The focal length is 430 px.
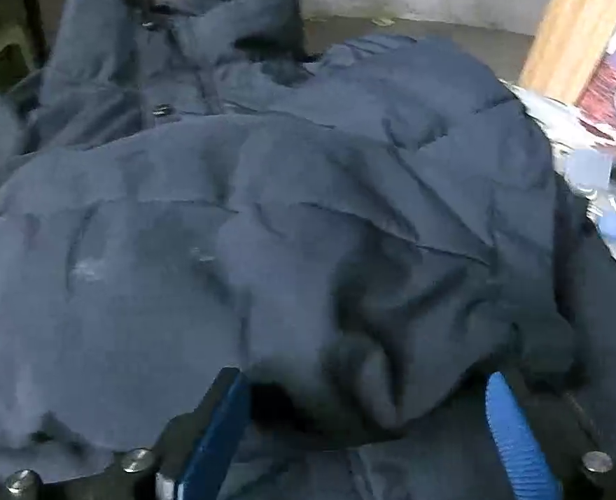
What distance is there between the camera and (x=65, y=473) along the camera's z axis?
0.399 feet

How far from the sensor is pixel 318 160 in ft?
0.649

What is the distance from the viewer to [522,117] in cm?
25.9

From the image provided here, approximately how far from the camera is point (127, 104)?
298 millimetres

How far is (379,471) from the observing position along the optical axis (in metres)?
0.163

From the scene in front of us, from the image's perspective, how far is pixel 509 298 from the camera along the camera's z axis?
7.15 inches

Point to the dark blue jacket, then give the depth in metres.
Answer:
(222, 226), 0.161 metres

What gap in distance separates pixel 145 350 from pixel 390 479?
0.370 feet

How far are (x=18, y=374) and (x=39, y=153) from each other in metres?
0.189

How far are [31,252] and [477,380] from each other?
0.691 ft

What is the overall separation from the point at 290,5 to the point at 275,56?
2.36 inches

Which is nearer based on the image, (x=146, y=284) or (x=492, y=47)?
(x=146, y=284)

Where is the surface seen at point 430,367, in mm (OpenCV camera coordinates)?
(47, 46, 158)

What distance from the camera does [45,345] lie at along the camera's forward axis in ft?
0.444

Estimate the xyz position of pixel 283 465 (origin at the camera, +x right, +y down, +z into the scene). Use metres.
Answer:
(-0.012, 0.086, 0.156)

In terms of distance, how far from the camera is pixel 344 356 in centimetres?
14.6

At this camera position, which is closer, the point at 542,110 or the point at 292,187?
the point at 292,187

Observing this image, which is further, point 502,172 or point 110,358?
point 502,172
